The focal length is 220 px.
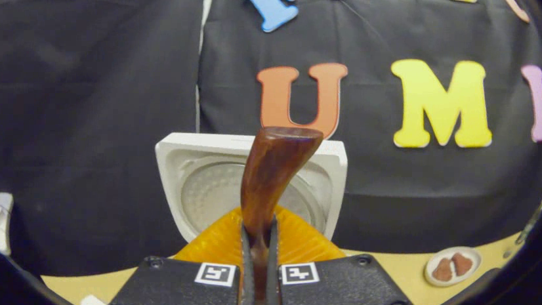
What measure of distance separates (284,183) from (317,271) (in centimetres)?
4.9

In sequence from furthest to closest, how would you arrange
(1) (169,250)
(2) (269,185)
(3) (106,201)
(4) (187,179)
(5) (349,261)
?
(1) (169,250) > (3) (106,201) > (4) (187,179) > (2) (269,185) > (5) (349,261)

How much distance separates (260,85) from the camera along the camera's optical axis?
73.8cm

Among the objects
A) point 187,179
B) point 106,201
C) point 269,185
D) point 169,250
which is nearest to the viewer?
point 269,185

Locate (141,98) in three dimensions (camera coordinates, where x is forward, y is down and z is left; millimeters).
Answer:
(616, -203, 452)

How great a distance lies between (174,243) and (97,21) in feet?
3.419

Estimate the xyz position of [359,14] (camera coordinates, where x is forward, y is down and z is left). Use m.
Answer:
(0.564, -0.546, -0.343)

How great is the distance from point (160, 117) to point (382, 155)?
2.499ft

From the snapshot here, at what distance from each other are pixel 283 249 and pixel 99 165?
727mm

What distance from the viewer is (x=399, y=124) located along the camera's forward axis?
0.561 metres

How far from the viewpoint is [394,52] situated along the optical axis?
0.539 meters

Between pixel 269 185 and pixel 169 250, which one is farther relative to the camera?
pixel 169 250

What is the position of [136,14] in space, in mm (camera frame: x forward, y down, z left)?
(514, -578, 509)

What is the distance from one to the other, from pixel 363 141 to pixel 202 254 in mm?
620

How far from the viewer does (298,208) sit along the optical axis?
21.6 centimetres

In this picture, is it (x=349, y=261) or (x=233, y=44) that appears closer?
(x=349, y=261)

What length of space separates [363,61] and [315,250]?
69.1 centimetres

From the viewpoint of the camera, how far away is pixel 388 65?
0.556m

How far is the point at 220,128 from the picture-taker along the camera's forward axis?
80.3cm

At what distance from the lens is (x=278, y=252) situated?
0.297 feet

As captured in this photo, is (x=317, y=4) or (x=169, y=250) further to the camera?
(x=169, y=250)

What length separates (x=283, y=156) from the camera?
89mm

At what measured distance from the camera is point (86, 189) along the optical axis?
1.657 feet
